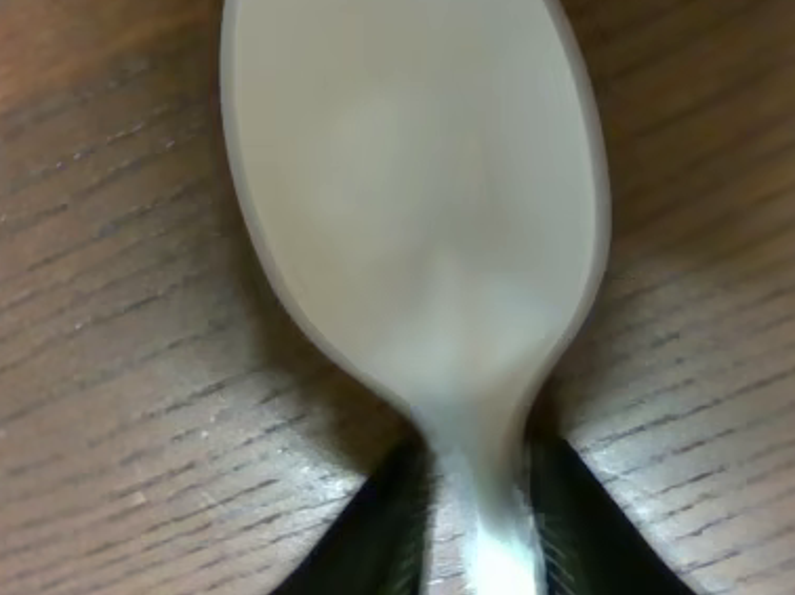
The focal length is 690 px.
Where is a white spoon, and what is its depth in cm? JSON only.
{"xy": [415, 139], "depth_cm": 8.0}
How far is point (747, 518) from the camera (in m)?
0.10
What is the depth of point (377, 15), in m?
0.08
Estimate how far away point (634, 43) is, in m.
0.08
